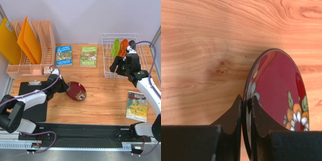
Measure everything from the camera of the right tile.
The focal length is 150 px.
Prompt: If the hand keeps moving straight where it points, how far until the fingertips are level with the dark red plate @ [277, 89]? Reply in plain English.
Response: Ignoring sideways offset, the dark red plate @ [277, 89] is ahead of the fingertips along the gripper's pointing direction by 3.3 centimeters.

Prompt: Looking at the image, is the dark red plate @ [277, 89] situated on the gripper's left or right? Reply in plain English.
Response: Relative to the end effector, the dark red plate @ [277, 89] falls on the right.

